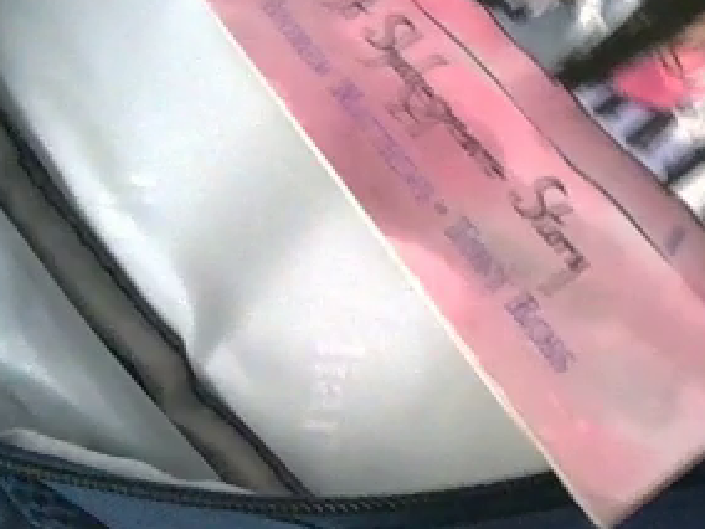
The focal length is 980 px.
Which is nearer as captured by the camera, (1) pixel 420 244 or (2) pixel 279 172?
(1) pixel 420 244

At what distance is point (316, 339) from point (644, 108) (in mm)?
69

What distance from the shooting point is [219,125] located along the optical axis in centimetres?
18.0

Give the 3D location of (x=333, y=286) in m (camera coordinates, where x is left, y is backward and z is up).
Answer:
(0.003, -0.173, -0.004)

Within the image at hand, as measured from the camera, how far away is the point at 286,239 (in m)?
0.176

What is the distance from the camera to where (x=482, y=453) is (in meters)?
0.164

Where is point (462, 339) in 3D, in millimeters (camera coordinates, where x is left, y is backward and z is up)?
(-15, -133, -10)

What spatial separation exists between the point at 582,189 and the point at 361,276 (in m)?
0.048

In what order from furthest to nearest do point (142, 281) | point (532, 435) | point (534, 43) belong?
point (142, 281), point (534, 43), point (532, 435)

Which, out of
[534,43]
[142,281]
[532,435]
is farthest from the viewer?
[142,281]

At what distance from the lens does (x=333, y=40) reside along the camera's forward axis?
16.3cm

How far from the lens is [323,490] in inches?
6.61

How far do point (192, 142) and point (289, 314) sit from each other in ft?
0.117

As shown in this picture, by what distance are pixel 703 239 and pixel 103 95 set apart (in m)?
0.110

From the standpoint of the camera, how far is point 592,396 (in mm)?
124

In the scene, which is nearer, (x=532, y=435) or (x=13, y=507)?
(x=532, y=435)

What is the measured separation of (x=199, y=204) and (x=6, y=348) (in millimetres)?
40

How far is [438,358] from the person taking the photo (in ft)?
0.550

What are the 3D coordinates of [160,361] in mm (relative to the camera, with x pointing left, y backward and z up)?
(33, -173, -17)

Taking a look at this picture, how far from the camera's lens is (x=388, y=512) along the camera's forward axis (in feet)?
0.454

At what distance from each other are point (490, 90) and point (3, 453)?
0.093 metres

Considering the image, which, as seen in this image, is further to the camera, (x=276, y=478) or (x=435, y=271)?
(x=276, y=478)

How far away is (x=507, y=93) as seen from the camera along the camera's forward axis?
15.0cm
